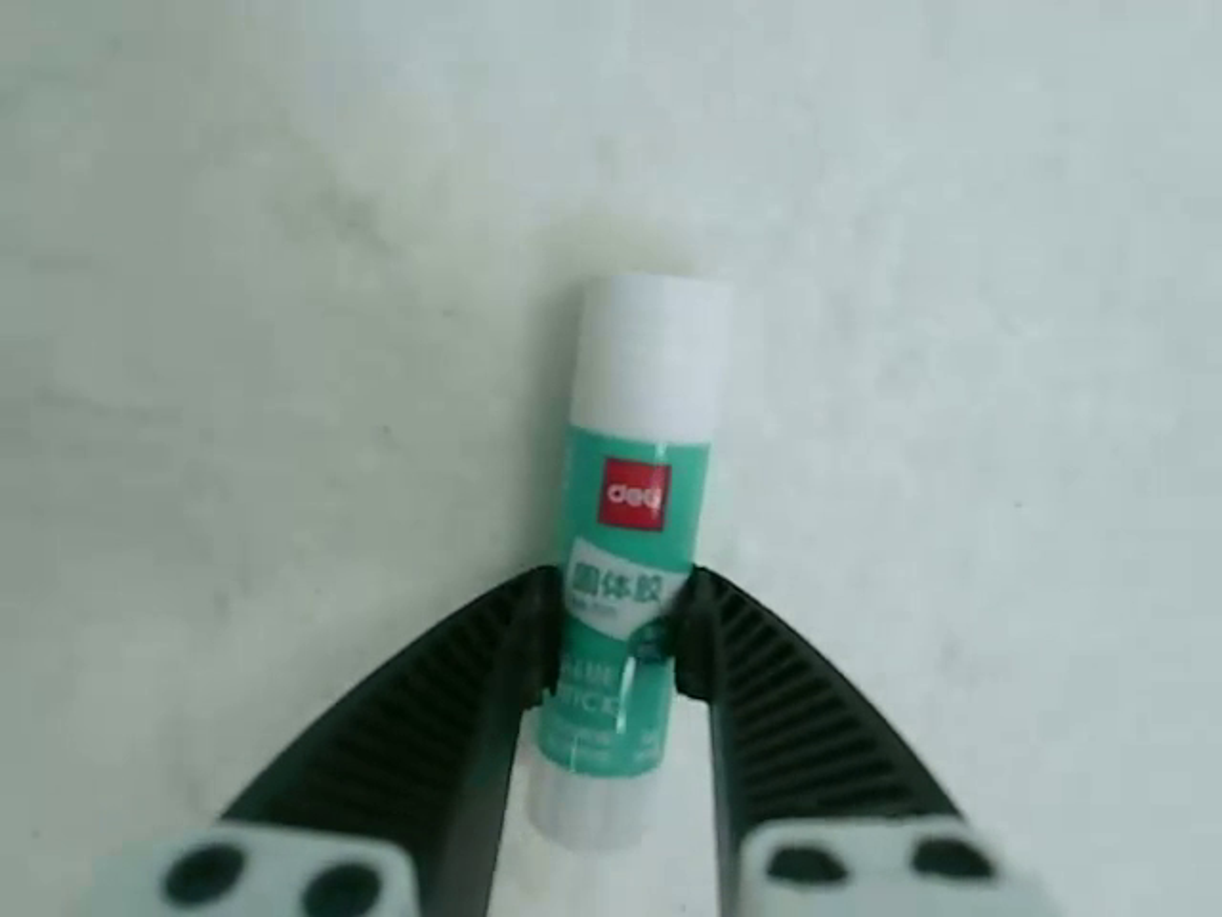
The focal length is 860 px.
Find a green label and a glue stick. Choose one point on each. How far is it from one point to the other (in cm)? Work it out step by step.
Green label: at (631, 520), depth ≈ 12.1 cm
Glue stick: at (652, 342), depth ≈ 11.8 cm
Gap across the image ≈ 2.5 cm
Depth gap = 12.1 - 11.8 = 0.3 cm
Total distance = √(gap across the image² + depth gap²) = √(2.5² + 0.3²) = 2.5 cm
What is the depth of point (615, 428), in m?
0.120
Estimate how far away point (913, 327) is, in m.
0.145
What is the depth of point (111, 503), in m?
0.132
